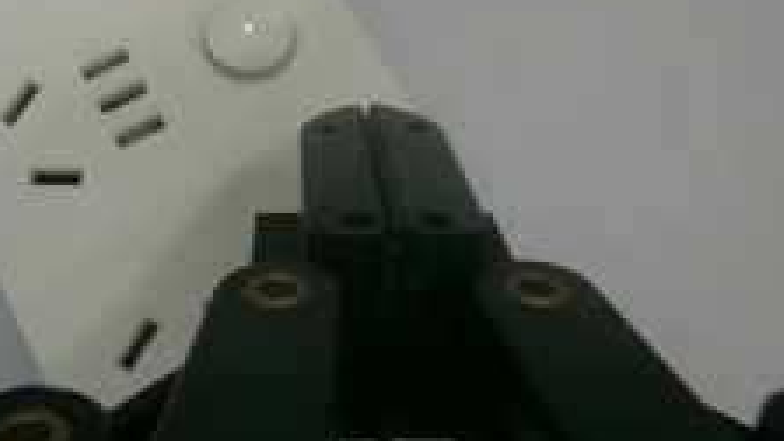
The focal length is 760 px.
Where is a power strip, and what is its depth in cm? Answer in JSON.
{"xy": [127, 40], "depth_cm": 12.4}
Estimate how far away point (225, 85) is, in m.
0.12
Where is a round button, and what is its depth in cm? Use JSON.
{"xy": [253, 22], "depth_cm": 12.4}
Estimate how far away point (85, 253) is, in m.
0.11
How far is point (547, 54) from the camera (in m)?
0.16
